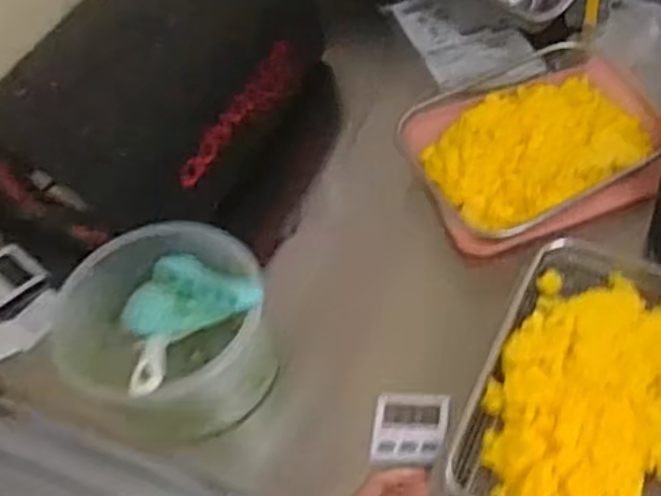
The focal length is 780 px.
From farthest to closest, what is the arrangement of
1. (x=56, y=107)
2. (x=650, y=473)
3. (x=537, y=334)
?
(x=56, y=107) → (x=537, y=334) → (x=650, y=473)

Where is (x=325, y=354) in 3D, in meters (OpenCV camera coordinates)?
(0.006, 0.226, 1.721)

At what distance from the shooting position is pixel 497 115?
90.8 centimetres

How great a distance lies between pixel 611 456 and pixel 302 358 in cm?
110.6

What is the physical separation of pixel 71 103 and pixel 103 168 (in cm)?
7.1

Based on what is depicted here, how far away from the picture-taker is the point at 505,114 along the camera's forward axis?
2.973ft

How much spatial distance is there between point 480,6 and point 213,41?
14.44 inches

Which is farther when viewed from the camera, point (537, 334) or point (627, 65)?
point (627, 65)

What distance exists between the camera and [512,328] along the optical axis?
2.455ft

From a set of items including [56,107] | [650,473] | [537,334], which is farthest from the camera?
[56,107]

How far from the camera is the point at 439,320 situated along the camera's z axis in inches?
67.41

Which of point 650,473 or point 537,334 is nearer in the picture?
point 650,473

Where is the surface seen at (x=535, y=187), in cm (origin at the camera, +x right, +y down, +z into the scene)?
(23.3, -6.8, 85.2)

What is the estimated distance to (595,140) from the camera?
0.86m

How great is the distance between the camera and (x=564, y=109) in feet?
2.93

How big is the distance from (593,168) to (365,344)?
961 millimetres

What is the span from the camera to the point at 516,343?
743mm

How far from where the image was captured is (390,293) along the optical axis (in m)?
1.72

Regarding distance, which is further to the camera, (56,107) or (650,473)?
(56,107)

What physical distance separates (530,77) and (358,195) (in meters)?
0.75

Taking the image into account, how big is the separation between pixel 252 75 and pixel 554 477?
1.843ft

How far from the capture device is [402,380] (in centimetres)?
173.8

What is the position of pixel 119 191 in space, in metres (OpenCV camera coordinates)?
(-0.204, -0.058, 0.886)
